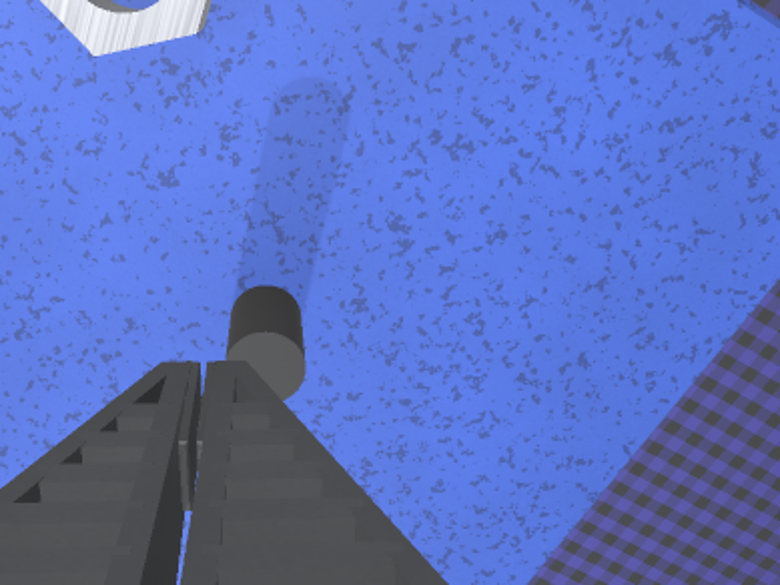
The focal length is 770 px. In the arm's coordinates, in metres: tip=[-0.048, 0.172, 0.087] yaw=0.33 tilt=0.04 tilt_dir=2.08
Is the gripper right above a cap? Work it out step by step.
Cap: pixel (269, 337)
Going straight down, the gripper lands at: (231, 224)
Offset right in the image ≈ 0.010 m
Offset up in the image ≈ -0.018 m
Image right, in the arm's axes = (cos(yaw), sin(yaw)) = (cos(0.33), sin(0.33)) = (0.946, 0.324)
Image up, in the arm's axes = (-sin(yaw), cos(yaw)) = (-0.324, 0.946)
Move = offset right × image right + offset up × image up = 0.010 × (0.946, 0.324) + (-0.018) × (-0.324, 0.946) = (0.015, -0.014) m
Target = tip + move = (-0.048, 0.172) + (0.015, -0.014) = (-0.033, 0.158) m
Length of the move = √(0.015² + (-0.014)²) = 0.021 m
Lined up (within 0.02 m)? 0.021 ≥ 0.02, so no
